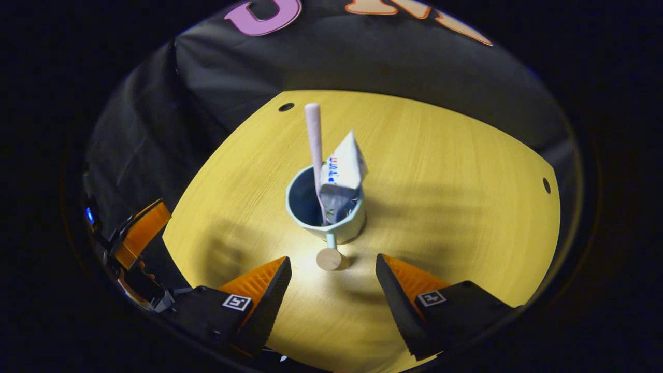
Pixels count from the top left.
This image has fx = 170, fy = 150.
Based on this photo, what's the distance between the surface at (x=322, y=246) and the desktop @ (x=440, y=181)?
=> 246 millimetres
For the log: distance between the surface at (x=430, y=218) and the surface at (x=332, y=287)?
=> 196 millimetres
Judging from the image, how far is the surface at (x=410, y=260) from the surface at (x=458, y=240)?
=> 92 millimetres
